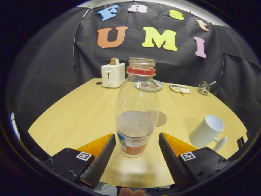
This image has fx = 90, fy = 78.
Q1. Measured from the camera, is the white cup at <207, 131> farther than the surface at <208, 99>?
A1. nope

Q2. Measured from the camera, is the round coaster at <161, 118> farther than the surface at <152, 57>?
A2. nope

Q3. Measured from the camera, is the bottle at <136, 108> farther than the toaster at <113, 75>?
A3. nope

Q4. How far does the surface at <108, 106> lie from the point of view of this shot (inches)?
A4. about 14.4 inches

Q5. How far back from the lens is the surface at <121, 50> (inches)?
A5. about 27.8 inches

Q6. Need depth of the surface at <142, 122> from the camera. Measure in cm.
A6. about 10.0 centimeters

